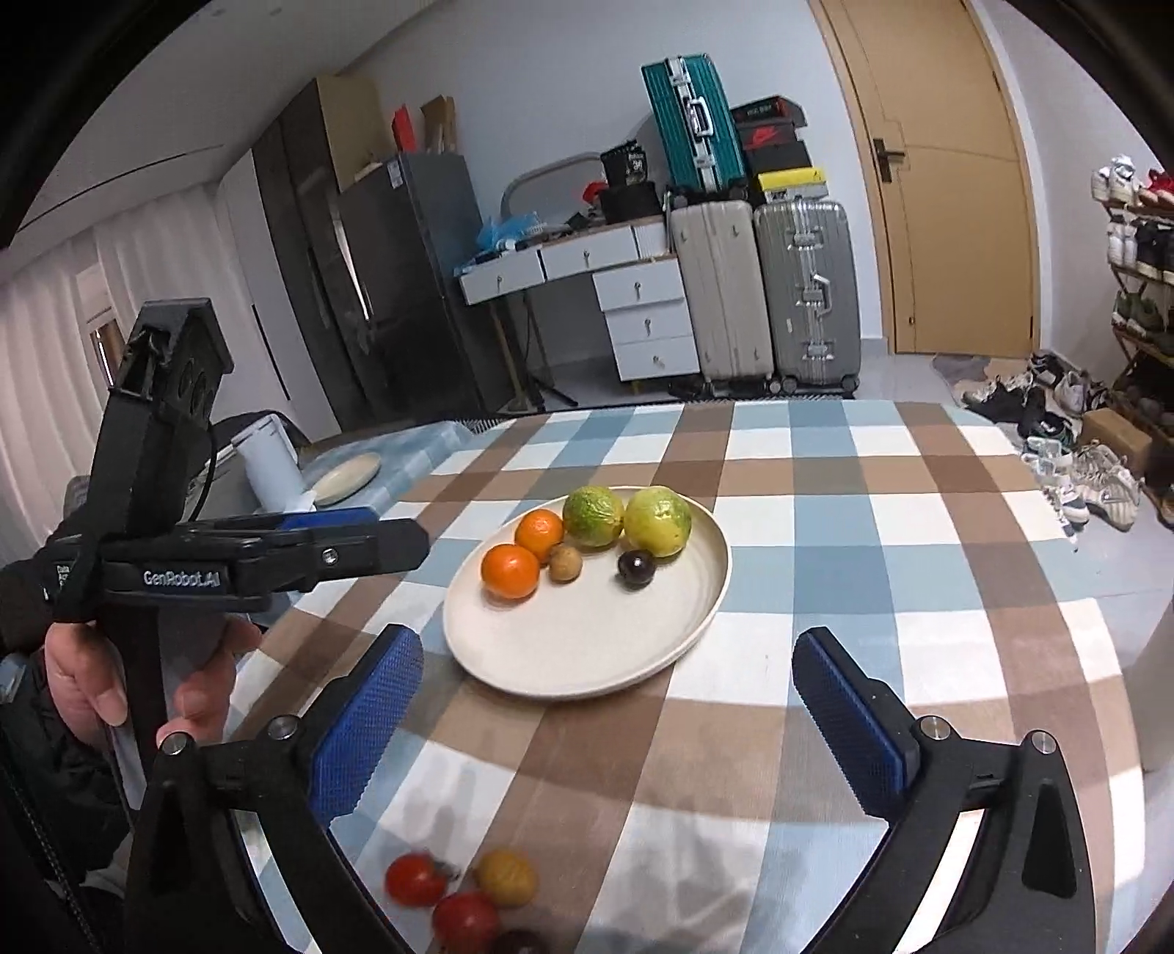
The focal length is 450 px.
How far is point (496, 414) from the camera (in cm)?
210.6
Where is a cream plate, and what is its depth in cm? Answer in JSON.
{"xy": [585, 637], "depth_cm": 27.0}
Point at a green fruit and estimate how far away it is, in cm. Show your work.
Position in the image: (658, 521)
Opposite edges: (627, 506), (688, 535)
Size in the image = sqrt((688 - 627)^2 + (535 - 506)^2) = 68 px
Physical size ≈ 4.5 cm
Depth = focal length * physical size / size in the image = 450 * 4.5 / 68 = 29.8 cm
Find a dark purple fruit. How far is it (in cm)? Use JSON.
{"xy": [637, 564], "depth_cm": 28.4}
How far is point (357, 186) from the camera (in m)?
1.484
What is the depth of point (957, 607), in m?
0.206
